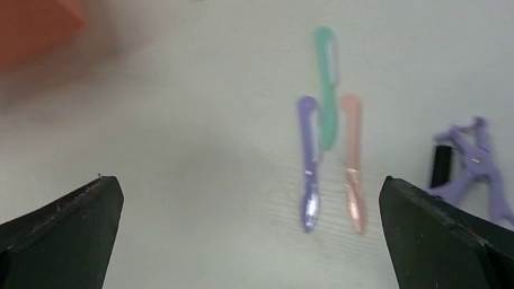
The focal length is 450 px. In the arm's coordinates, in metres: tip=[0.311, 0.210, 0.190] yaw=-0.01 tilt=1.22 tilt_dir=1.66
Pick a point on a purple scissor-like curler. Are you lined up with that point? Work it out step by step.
Purple scissor-like curler: at (478, 163)
Going straight down, the gripper lands at: (319, 240)
Gap right in the picture ≈ 0.111 m
Gap up in the picture ≈ 0.046 m
Picture right, in the arm's axes = (cos(yaw), sin(yaw)) = (cos(-0.01), sin(-0.01)) = (1.000, -0.010)
Picture up, in the arm's axes = (-sin(yaw), cos(yaw)) = (0.010, 1.000)
Move = gap right * picture right + gap up * picture up = 0.111 * (1.000, -0.010) + 0.046 * (0.010, 1.000) = (0.111, 0.045) m
Goal = tip + move = (0.311, 0.210) + (0.111, 0.045) = (0.422, 0.255) m
Distance to move = sqrt(0.111^2 + 0.045^2) = 0.120 m
Lined up (within 0.02 m)? 0.120 >= 0.02, so no
